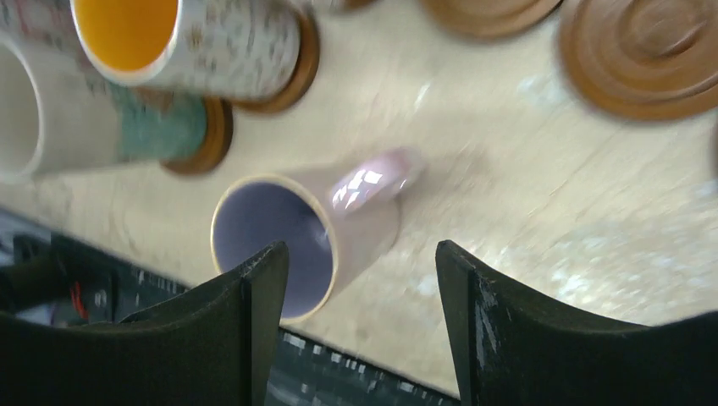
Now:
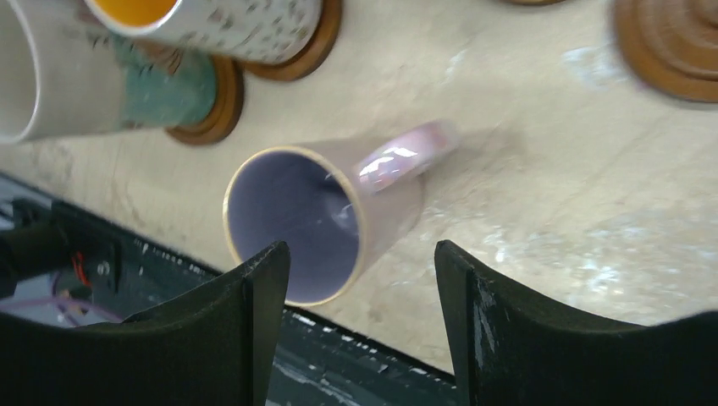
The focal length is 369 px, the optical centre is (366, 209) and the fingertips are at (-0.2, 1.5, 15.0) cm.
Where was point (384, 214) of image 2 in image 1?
[360, 234]
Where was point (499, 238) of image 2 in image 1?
[475, 252]
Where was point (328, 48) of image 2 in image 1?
[307, 85]
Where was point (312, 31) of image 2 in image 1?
[292, 71]
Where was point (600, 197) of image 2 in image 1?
[562, 211]
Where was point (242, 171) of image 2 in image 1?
[226, 198]
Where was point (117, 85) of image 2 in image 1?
[114, 125]
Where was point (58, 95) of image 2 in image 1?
[59, 135]
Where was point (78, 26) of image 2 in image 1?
[78, 74]
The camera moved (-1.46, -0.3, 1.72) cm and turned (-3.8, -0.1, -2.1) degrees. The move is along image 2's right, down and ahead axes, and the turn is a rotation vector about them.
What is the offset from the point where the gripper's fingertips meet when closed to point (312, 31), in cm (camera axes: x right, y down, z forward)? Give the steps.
In image 1: (292, 71)
Lens distortion: small
Corrected for the turn = (292, 71) rotated by (3.8, 0.1, 2.1) degrees = (296, 40)
Disparity in x = 296 - 312 = -16 px
Pixels from centre = 296 - 366 = -70 px
Depth = (focal length * move right - pixels from centre * move ahead) / disparity = (369 * (-1.46) - (-70) * 1.72) / (-16) = (-538.74 - (-120.4)) / (-16) = -418.34 / (-16) = 26.1 cm
Right of the camera = (x - centre x) * depth / focal length = (312 - 366) * 26.1 / 369 = -3.8 cm
Down from the camera = (y - centre y) * depth / focal length = (31 - 209) * 26.1 / 369 = -12.6 cm
Offset = (right, down, depth) - fingertips = (-3.8, -12.6, 26.1) - (-0.2, 1.5, 15.0) = (-3.6, -14.1, 11.1) cm
Between the fingers? no
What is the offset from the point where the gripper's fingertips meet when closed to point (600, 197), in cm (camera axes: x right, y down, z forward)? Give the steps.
In image 1: (562, 211)
Lens distortion: small
Corrected for the turn = (562, 211) rotated by (3.8, 0.1, 2.1) degrees = (563, 194)
Disparity in x = 563 - 600 = -37 px
Pixels from centre = 563 - 366 = 197 px
Depth = (focal length * move right - pixels from centre * move ahead) / disparity = (369 * (-1.46) - 197 * 1.72) / (-37) = (-538.74 - 338.84) / (-37) = -877.58 / (-37) = 23.7 cm
Right of the camera ~ 15.3 cm
Down from the camera ~ -0.8 cm
Offset = (right, down, depth) - fingertips = (15.3, -0.8, 23.7) - (-0.2, 1.5, 15.0) = (15.5, -2.3, 8.7) cm
Between the fingers? no
